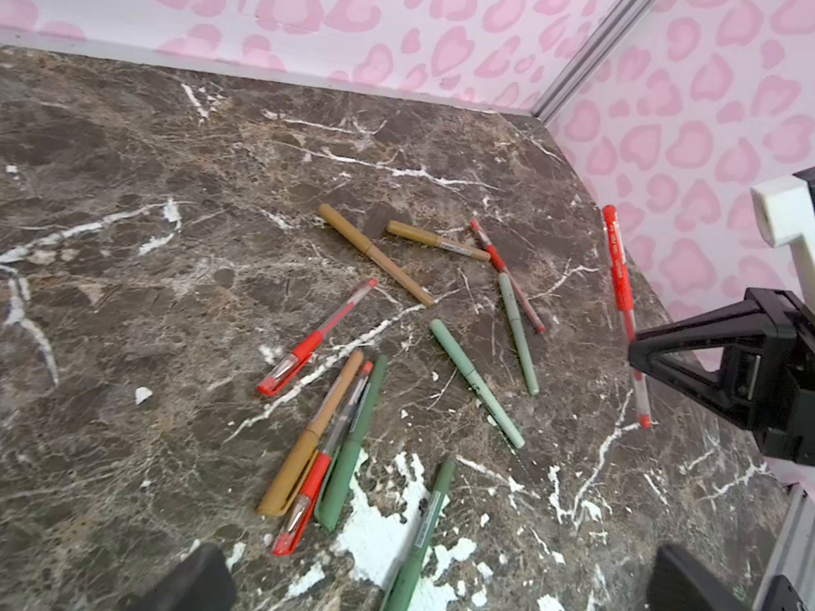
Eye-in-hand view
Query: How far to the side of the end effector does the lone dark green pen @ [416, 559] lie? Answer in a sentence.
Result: To be in line with the lone dark green pen @ [416, 559], the fingertips should slide 1.0 centimeters to the left.
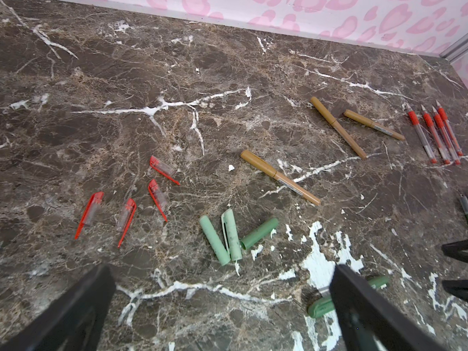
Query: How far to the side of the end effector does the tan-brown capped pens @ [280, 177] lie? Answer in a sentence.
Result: To be in line with the tan-brown capped pens @ [280, 177], the fingertips should slide 9.5 centimeters to the right.
